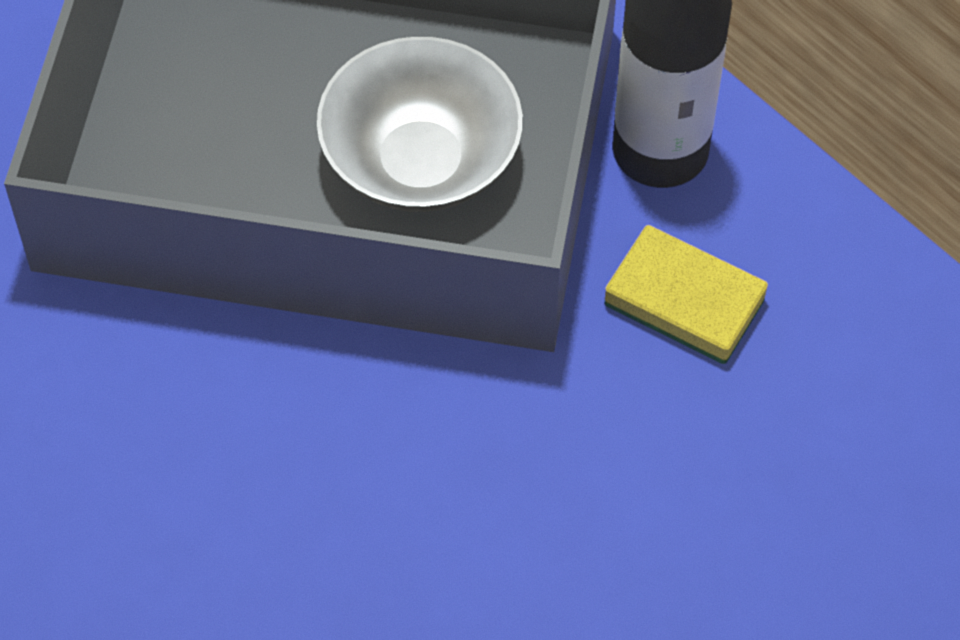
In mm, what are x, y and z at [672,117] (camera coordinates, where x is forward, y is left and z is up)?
(1762, -142, 149)

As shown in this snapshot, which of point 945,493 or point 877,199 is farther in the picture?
point 877,199

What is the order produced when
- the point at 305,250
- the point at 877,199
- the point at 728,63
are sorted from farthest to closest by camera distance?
the point at 728,63 → the point at 877,199 → the point at 305,250

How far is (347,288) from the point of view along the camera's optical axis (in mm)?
1743

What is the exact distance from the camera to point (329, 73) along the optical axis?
189.4 centimetres

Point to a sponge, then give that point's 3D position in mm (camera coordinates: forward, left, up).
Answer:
[685, 294], at (1768, -152, 19)

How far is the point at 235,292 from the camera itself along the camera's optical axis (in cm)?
177.8

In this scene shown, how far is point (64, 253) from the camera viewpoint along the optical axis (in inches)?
69.77

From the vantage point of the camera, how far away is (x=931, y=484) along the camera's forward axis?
5.637 ft

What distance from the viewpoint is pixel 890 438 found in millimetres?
1737

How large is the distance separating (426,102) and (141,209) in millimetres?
278

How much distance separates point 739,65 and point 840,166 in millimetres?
650

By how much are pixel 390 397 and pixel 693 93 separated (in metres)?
0.31

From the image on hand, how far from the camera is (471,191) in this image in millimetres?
1779

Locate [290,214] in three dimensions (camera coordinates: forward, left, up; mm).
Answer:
(1827, 145, 81)

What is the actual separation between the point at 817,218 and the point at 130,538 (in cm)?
57.3

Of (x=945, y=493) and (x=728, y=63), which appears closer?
(x=945, y=493)

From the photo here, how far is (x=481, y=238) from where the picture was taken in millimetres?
1817
